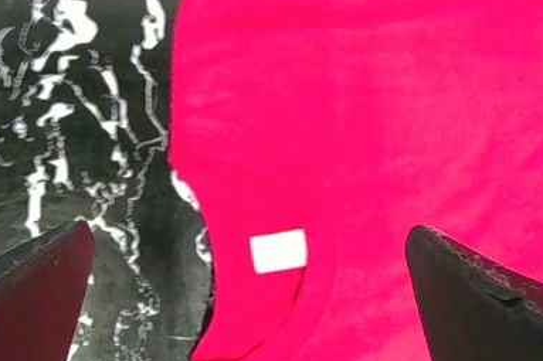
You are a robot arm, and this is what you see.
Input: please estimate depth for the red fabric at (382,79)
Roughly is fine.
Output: 16 inches
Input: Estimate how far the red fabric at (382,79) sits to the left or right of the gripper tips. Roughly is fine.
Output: Right by 4 inches
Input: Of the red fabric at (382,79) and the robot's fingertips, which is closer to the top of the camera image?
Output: The red fabric at (382,79)
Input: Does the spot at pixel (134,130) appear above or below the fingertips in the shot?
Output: Above
